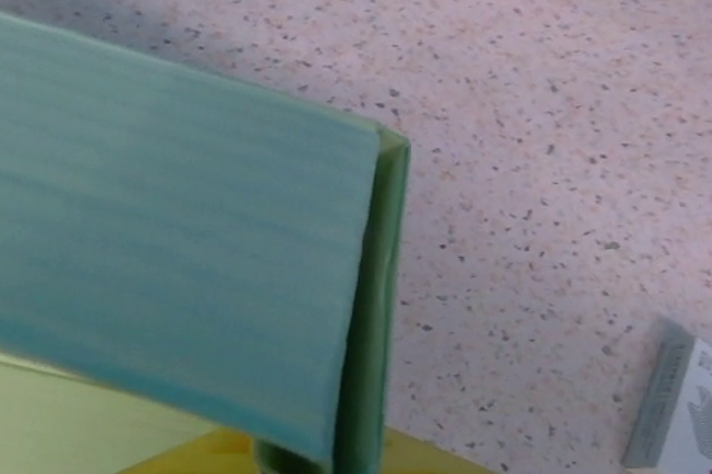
> The small white box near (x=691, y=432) is how far from the camera?
It's roughly 8.0in from the lens.
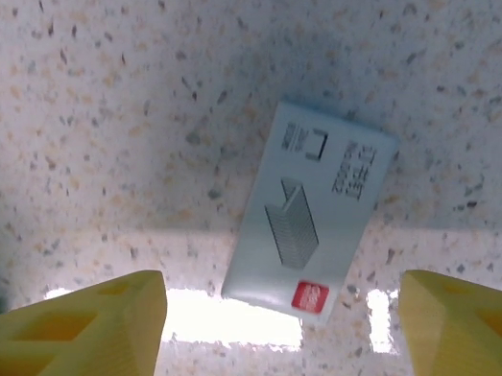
> The small white box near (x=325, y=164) is how far from the camera?
It's roughly 3.6in from the lens.
